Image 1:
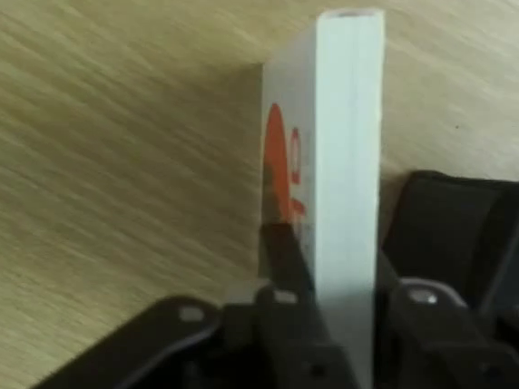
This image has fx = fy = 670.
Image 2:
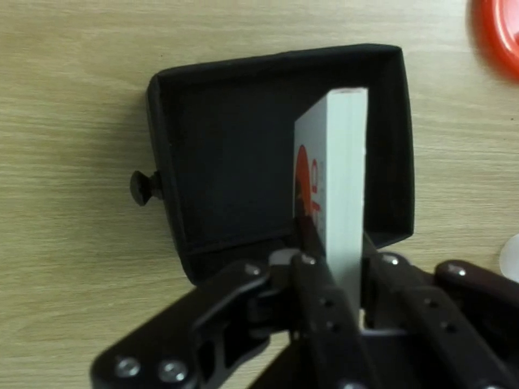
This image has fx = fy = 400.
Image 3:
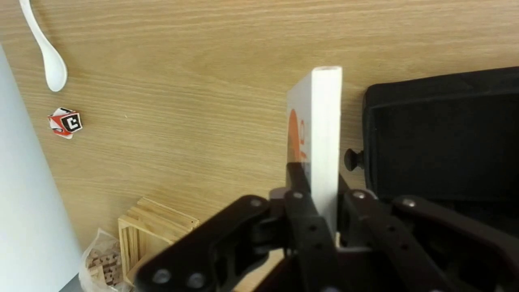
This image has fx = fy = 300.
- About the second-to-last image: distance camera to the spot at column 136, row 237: 11.8 in
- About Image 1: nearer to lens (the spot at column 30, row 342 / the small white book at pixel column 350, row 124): The small white book at pixel column 350, row 124
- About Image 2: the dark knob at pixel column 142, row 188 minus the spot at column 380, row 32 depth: -1.9 in
